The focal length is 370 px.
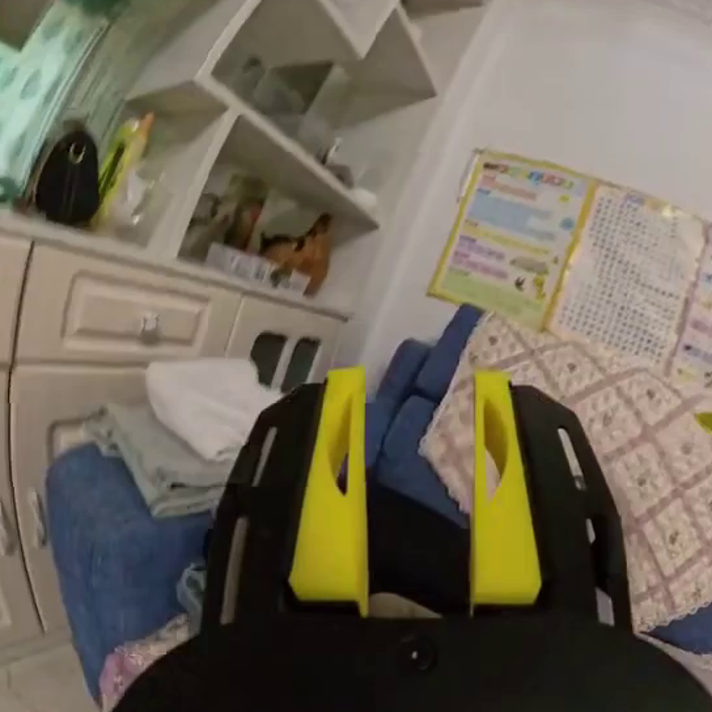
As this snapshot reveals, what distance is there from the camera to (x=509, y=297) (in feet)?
5.209

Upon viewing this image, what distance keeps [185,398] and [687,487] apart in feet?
4.370

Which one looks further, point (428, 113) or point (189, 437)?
point (428, 113)

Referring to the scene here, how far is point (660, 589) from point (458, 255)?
63.14 inches

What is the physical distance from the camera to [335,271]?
1.836m

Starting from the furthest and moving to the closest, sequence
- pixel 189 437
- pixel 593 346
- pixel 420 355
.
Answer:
pixel 420 355
pixel 593 346
pixel 189 437

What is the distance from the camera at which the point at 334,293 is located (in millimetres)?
1825

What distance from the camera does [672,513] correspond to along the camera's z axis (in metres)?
0.733

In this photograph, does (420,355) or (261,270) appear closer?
(261,270)

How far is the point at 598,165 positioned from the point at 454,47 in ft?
3.454

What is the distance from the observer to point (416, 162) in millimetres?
1675

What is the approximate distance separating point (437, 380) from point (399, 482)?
0.404 metres

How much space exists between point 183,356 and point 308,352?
0.620m

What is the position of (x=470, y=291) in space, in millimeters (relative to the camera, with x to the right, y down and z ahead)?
(538, -313, 1690)

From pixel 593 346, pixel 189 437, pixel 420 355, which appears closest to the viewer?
pixel 189 437

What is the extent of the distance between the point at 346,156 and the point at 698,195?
1.783 metres

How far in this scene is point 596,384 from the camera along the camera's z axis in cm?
99.5

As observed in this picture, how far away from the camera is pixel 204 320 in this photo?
1.144 m

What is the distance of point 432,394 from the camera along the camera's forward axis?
1.254 metres

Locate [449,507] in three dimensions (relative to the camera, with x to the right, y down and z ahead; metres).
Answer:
(0.253, 0.424, 0.960)

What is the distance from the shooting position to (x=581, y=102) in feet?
4.723

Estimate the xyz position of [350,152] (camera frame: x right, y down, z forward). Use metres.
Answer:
(-0.063, -1.085, 1.833)

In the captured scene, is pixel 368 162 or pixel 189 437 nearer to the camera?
pixel 189 437
